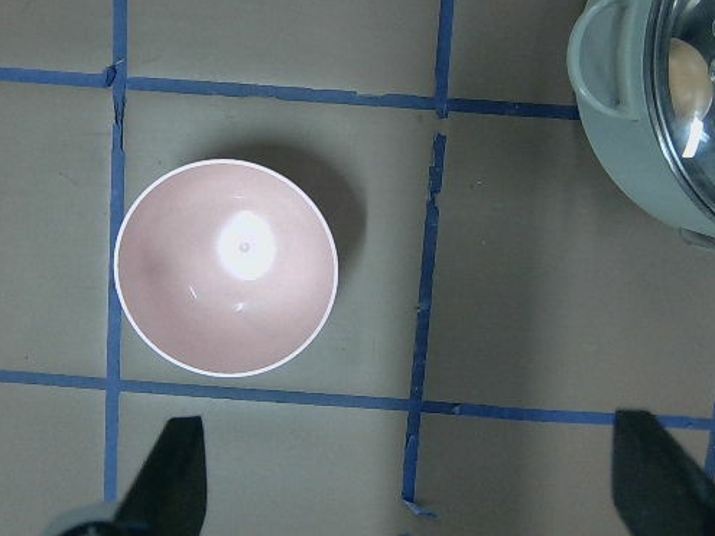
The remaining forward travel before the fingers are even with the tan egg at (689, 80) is 27 cm.
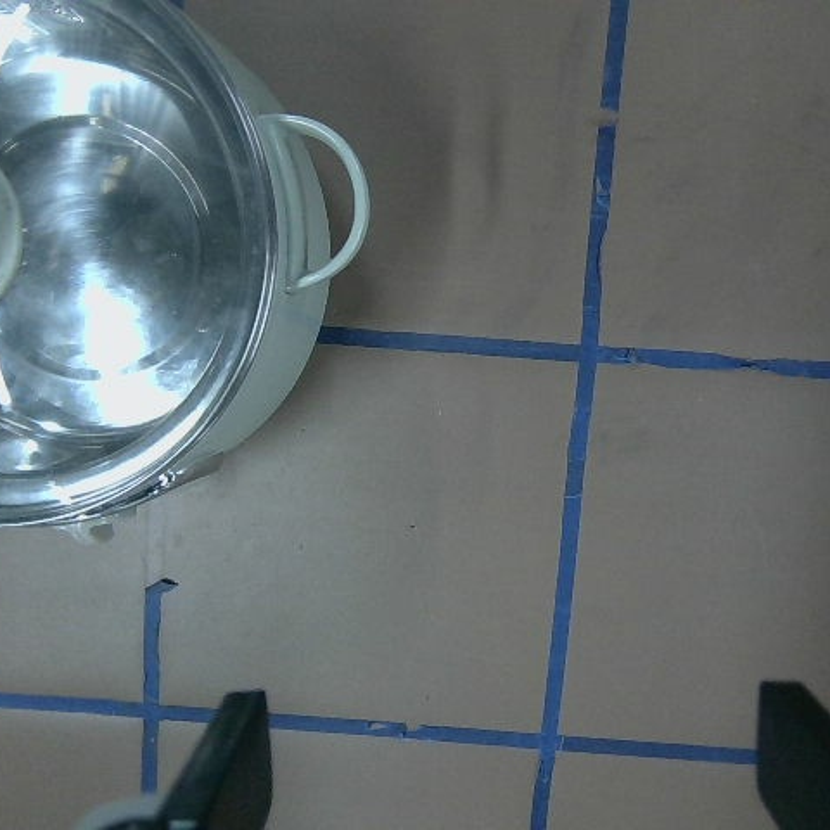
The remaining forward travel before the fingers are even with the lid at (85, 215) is 20 cm.
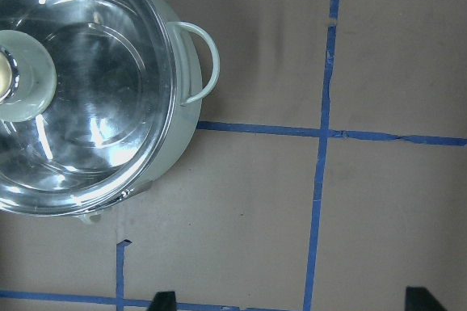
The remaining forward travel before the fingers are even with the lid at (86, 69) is 19 cm.
